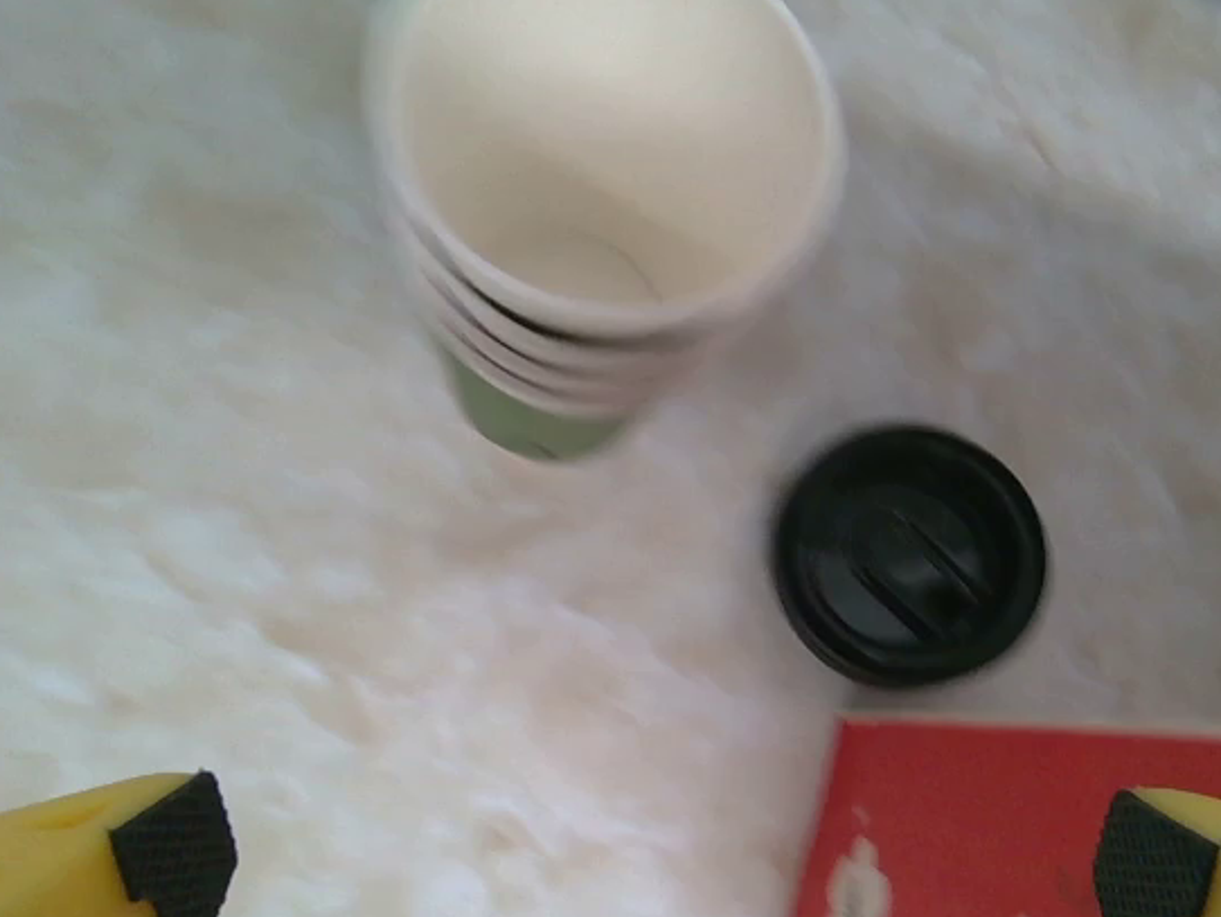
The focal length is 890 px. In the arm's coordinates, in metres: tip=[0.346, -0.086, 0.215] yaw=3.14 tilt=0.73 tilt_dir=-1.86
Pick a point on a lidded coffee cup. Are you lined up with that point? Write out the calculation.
Lidded coffee cup: at (908, 553)
Going straight down, the gripper lands at: (507, 753)
Error right in the image ≈ 0.133 m
Error up in the image ≈ 0.067 m
Image right, in the arm's axes = (cos(yaw), sin(yaw)) = (cos(3.14), sin(3.14)) = (-1.000, 0.002)
Image up, in the arm's axes = (-sin(yaw), cos(yaw)) = (-0.002, -1.000)
Move = error right × image right + error up × image up = 0.133 × (-1.000, 0.002) + 0.067 × (-0.002, -1.000) = (-0.133, -0.067) m
Goal = tip + move = (0.346, -0.086) + (-0.133, -0.067) = (0.213, -0.153) m
Distance to move = √((-0.133)² + (-0.067)²) = 0.149 m
Lined up (within 0.02 m)? 0.149 ≥ 0.02, so no
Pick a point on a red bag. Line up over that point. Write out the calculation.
Red bag: at (1010, 879)
Going straight down, the gripper lands at: (507, 753)
Error right in the image ≈ 0.102 m
Error up in the image ≈ -0.023 m
Image right, in the arm's axes = (cos(yaw), sin(yaw)) = (cos(3.14), sin(3.14)) = (-1.000, 0.002)
Image up, in the arm's axes = (-sin(yaw), cos(yaw)) = (-0.002, -1.000)
Move = error right × image right + error up × image up = 0.102 × (-1.000, 0.002) + (-0.023) × (-0.002, -1.000) = (-0.102, 0.023) m
Goal = tip + move = (0.346, -0.086) + (-0.102, 0.023) = (0.244, -0.063) m
Distance to move = √((-0.102)² + 0.023²) = 0.105 m
Lined up already (within 0.02 m)? 0.105 ≥ 0.02, so no
